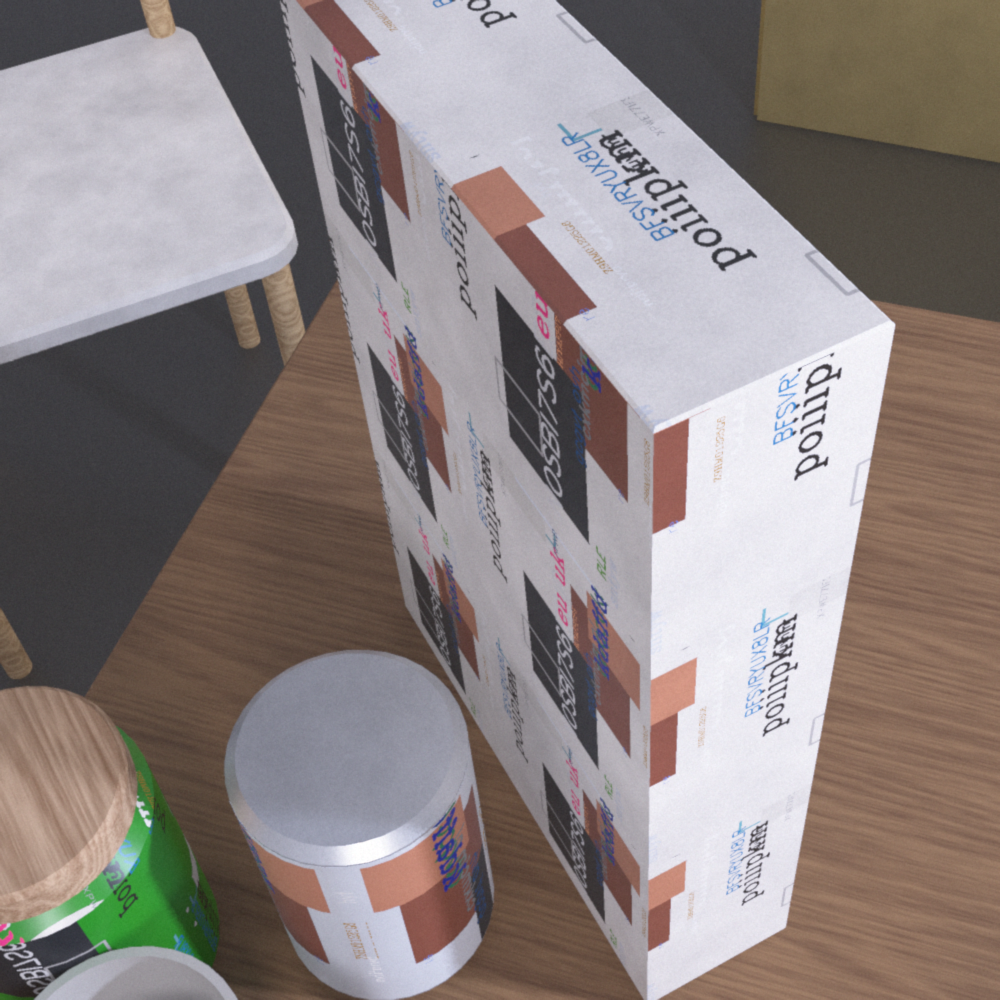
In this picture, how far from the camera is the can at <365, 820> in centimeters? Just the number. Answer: 42.8
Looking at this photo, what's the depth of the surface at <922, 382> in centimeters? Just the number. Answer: 67.1
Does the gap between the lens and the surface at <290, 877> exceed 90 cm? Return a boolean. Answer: false
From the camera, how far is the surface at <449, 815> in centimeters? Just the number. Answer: 43.7
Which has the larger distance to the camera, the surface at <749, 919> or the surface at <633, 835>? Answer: surface at <749, 919>
